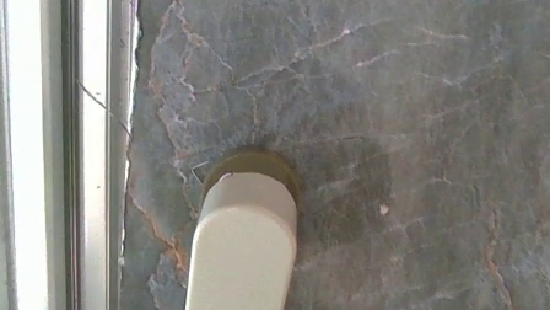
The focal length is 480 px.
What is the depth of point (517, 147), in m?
0.14
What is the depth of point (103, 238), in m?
0.14
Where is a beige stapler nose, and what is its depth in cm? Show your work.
Pixel: (243, 247)
Opposite edges: (189, 267), (289, 279)
Span in pixels = √((289 − 189)² + (279 − 267)²) = 101 px
Physical span ≈ 2.1 cm
Depth = focal length × physical span / span in pixels = 480 × 2.1 / 101 = 10.0 cm
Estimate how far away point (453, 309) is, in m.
0.15
